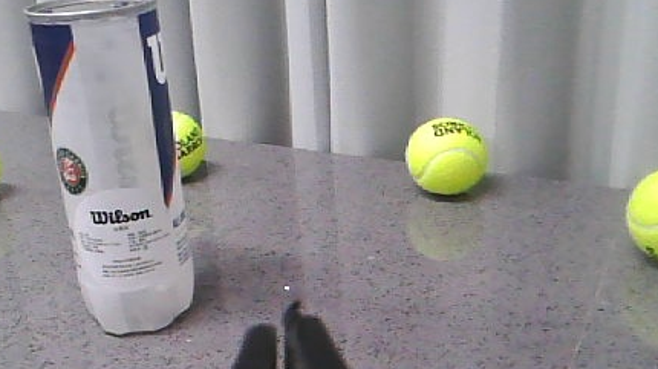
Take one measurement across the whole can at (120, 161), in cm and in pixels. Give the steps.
True span ~ 7.1 cm
Edges: (58, 174), (177, 151)
Span in the image = sqrt((177 - 58)**2 + (174 - 151)**2) = 121 px
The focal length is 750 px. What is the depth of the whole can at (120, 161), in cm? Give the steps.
Depth = focal length * true span / span in the image = 750 * 7.1 / 121 = 44.0 cm
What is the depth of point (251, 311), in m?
0.51
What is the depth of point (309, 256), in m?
0.57
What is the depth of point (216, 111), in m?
0.84
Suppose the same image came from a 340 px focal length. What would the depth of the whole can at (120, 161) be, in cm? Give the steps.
Depth = focal length * true span / span in the image = 340 * 7.1 / 121 = 20.0 cm
